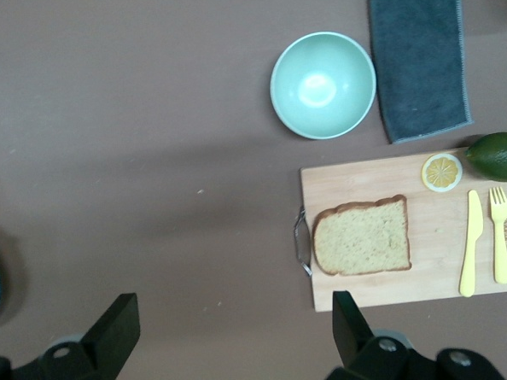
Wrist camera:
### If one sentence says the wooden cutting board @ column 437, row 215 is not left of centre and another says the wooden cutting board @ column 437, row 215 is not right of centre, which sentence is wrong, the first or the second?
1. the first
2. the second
2.

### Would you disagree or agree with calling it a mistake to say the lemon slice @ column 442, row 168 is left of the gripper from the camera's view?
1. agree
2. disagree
1.

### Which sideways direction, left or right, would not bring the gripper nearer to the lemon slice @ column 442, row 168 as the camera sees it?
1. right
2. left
2.

